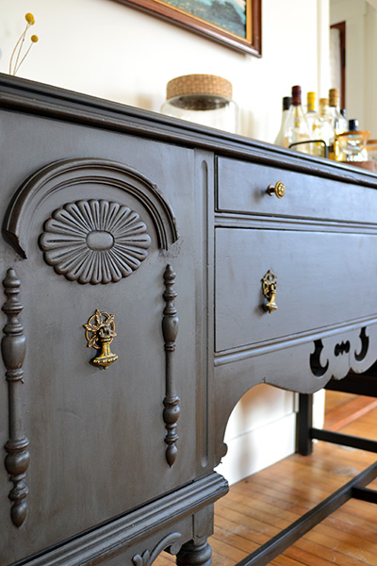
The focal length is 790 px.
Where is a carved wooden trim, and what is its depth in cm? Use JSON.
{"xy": [170, 378], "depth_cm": 111.7}
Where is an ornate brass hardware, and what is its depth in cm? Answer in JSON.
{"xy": [101, 337], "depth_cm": 103.5}
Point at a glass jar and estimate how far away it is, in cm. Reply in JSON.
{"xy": [202, 101], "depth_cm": 163.2}
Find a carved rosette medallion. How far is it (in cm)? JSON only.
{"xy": [94, 241], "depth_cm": 102.8}
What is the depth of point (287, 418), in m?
2.203
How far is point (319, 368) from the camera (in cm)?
147.3
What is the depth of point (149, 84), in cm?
166.5
